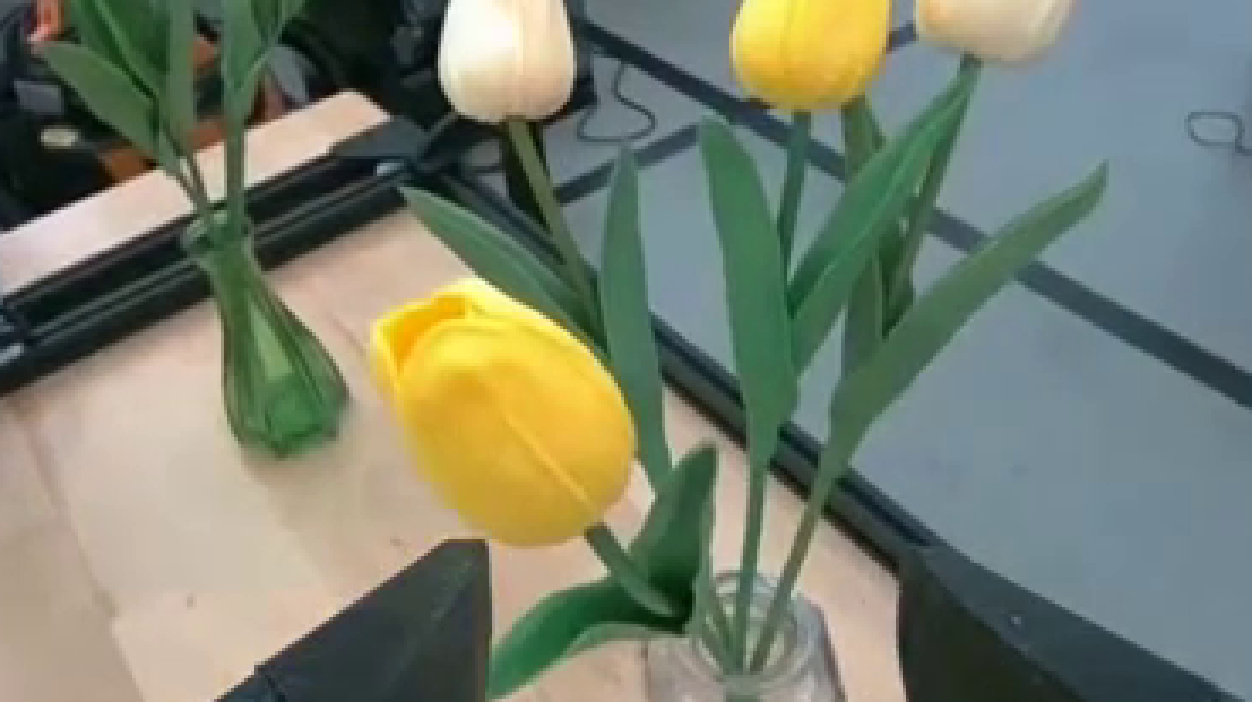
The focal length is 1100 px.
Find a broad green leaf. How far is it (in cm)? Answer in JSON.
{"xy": [734, 181], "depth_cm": 26.0}
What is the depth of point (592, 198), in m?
2.252
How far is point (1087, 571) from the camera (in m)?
1.482
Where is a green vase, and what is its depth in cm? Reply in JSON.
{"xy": [290, 401], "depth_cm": 59.5}
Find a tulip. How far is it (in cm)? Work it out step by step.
Location: (507, 401)
Endpoints: (401, 310), (603, 511)
Size in pixels = √((603 − 401)² + (511 − 310)²) = 285 px
Actual size ≈ 4.3 cm
Depth = focal length × actual size ÷ size in pixels = 1100 × 4.3 ÷ 285 = 16.6 cm
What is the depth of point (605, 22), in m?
2.863
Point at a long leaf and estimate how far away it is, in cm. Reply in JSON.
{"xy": [588, 618], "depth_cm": 22.0}
